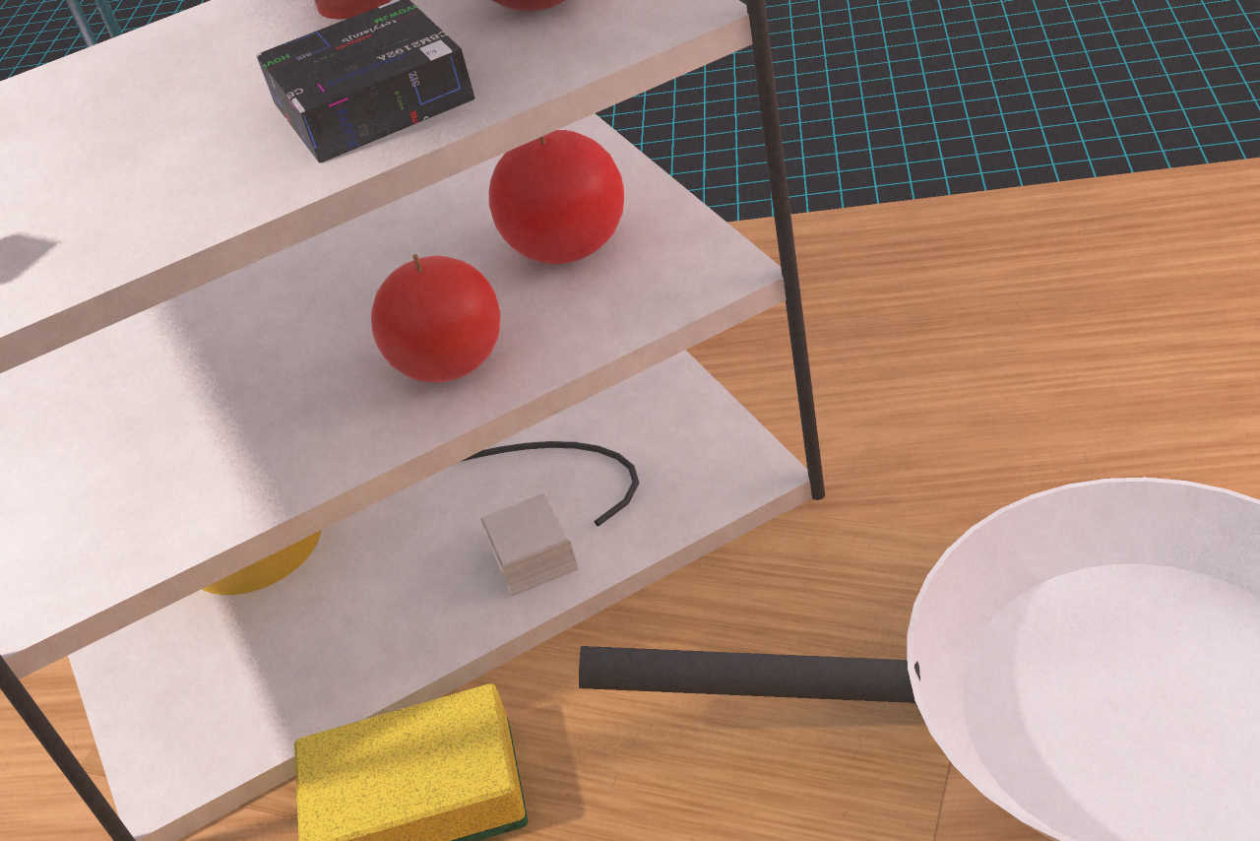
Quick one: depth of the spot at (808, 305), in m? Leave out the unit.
1.043
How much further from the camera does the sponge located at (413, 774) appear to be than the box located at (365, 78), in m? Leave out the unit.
0.108
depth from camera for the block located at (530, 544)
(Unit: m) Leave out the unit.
0.856
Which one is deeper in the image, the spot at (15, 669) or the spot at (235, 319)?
spot at (235, 319)
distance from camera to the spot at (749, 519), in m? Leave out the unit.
0.885
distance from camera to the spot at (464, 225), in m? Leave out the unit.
0.884
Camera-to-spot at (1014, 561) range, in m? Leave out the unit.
0.811
